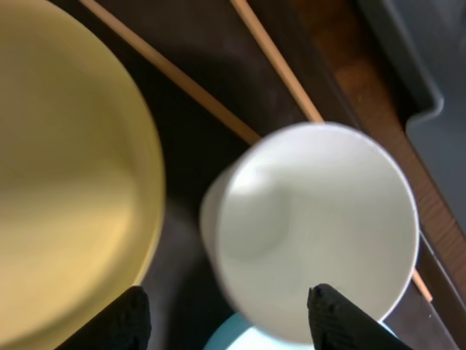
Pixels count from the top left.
left/right + up/down from the gripper's centerline to the dark-brown serving tray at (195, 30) Answer: 17 millimetres left, then 68 millimetres up
Quick check: fingertips to the dark-brown serving tray, along the approach axis, how far? Answer: Approximately 134 millimetres
